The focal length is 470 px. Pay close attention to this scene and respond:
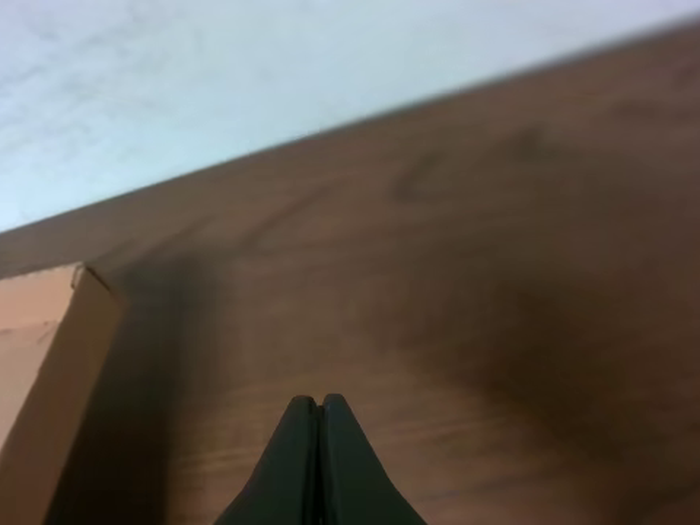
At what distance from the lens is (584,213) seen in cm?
30.9

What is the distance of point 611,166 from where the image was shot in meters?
0.32

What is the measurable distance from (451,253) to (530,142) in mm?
106

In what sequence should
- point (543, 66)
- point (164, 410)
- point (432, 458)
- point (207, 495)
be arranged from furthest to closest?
point (543, 66) > point (164, 410) > point (207, 495) > point (432, 458)

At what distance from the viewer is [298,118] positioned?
410 millimetres

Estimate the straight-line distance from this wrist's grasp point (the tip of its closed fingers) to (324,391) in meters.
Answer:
0.21

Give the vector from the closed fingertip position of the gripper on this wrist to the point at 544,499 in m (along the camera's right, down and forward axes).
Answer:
(0.102, 0.081, 0.143)

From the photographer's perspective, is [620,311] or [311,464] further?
[620,311]

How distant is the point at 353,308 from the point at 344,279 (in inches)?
0.95

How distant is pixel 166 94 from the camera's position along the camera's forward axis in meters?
0.37

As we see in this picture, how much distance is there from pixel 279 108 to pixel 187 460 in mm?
281

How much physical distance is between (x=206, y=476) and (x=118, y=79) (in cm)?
29.8

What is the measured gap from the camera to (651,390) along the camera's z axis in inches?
9.81

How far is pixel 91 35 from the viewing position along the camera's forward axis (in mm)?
323

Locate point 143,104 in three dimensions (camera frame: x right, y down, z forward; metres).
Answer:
(-0.170, -0.130, 0.377)

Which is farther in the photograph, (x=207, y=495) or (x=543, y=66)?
(x=543, y=66)

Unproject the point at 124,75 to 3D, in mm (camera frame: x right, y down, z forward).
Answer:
(-174, -145, 352)

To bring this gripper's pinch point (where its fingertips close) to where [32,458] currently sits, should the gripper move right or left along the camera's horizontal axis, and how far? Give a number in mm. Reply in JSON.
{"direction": "left", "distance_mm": 134}

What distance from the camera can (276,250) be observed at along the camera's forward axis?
364mm

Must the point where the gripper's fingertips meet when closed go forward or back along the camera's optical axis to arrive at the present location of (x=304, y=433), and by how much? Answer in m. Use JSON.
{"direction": "back", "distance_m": 0.020}

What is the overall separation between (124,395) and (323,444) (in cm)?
31.2

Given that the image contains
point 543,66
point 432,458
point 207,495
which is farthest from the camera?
point 543,66

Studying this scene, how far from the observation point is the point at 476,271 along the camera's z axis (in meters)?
0.31

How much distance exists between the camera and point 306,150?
1.345 feet

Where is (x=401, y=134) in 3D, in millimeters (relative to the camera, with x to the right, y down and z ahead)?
(42, -104, 389)

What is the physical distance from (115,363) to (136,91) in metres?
0.22

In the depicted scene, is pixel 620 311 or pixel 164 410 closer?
pixel 620 311
